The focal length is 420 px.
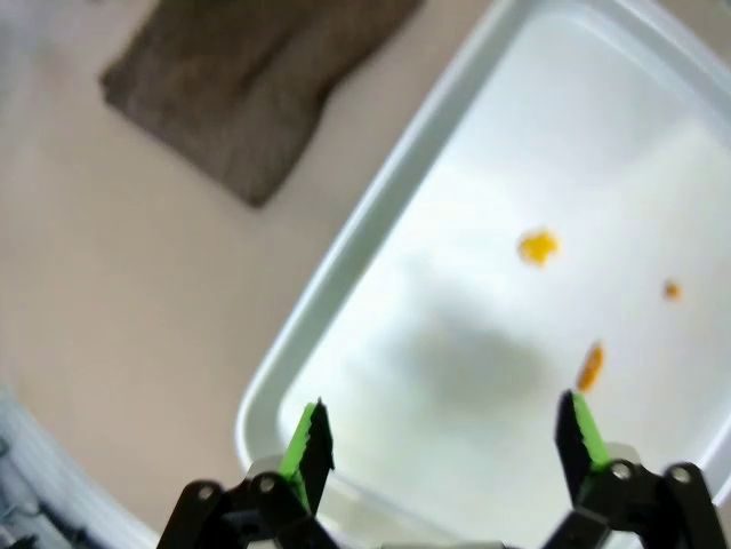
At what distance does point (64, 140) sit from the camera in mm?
241

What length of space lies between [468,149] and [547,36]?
0.297ft

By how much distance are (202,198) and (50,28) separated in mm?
256

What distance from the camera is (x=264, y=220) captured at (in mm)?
222

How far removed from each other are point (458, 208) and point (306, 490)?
156mm

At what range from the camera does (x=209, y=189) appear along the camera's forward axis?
22.6 centimetres

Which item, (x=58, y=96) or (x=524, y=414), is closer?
(x=524, y=414)

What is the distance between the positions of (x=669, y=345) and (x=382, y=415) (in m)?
0.174

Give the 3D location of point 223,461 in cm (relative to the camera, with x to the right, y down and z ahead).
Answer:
(-8.5, 11.0, 23.8)

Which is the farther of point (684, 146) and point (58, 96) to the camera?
point (58, 96)

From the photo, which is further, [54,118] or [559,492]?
[54,118]

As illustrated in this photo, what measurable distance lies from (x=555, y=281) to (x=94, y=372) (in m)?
0.300

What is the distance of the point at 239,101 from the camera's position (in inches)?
8.27

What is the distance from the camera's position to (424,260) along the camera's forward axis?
0.691 ft

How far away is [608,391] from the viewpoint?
0.658ft

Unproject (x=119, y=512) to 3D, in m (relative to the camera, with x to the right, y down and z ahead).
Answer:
(-0.192, 0.181, 0.261)

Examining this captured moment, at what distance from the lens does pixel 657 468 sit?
0.198m

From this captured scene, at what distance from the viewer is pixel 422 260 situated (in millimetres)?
211

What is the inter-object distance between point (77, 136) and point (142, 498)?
0.884 feet

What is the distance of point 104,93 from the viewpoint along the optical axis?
0.231m

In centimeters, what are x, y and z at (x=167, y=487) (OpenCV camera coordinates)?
(-13.5, 14.1, 24.9)
